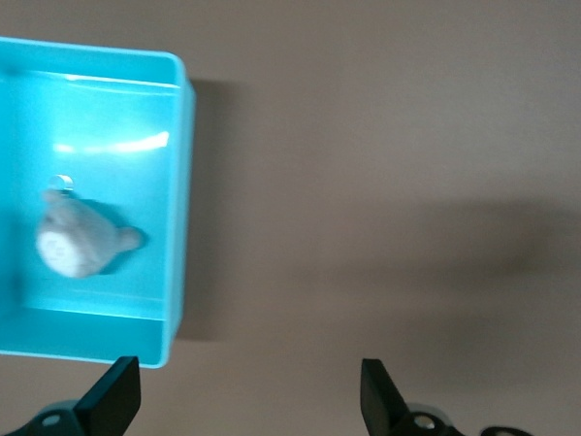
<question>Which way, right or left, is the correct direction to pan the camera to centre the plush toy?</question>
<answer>left</answer>
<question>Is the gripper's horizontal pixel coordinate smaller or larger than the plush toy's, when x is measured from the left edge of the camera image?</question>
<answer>larger</answer>
